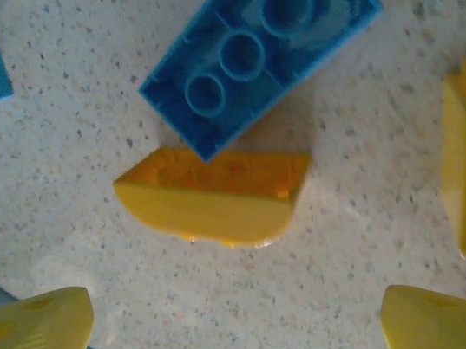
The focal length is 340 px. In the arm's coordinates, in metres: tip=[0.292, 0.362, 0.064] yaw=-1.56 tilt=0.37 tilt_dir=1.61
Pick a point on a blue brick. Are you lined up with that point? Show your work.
Blue brick: pixel (272, 23)
Spot straight below the gripper: (280, 209)
Offset right in the picture ≈ 0.001 m
Offset up in the picture ≈ 0.069 m
Picture right, in the arm's axes = (cos(yaw), sin(yaw)) = (cos(-1.56), sin(-1.56)) = (0.011, -1.000)
Picture up, in the arm's axes = (-sin(yaw), cos(yaw)) = (1.000, 0.011)
Move = offset right × picture right + offset up × picture up = 0.001 × (0.011, -1.000) + 0.069 × (1.000, 0.011) = (0.069, 0.000) m
Target = tip + move = (0.292, 0.362) + (0.069, 0.000) = (0.361, 0.362) m
Length of the move = √(0.069² + 0.000²) = 0.069 m
Lined up (within 0.02 m)? 0.069 ≥ 0.02, so no
